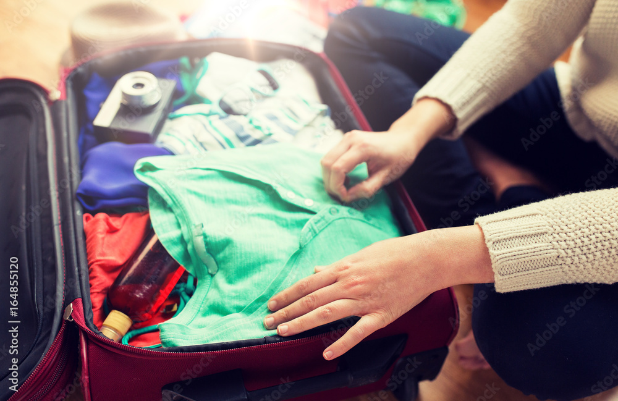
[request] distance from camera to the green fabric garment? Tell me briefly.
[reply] Measured from the camera, the green fabric garment is 24.6 inches away.
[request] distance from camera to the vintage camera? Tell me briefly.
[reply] Measured from the camera, the vintage camera is 29.5 inches away.
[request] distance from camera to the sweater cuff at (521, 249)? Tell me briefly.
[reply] Measured from the camera, the sweater cuff at (521, 249) is 21.3 inches away.
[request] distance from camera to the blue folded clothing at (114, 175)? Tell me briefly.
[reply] Measured from the camera, the blue folded clothing at (114, 175) is 26.6 inches away.
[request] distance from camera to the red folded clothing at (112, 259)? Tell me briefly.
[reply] Measured from the camera, the red folded clothing at (112, 259) is 24.4 inches away.
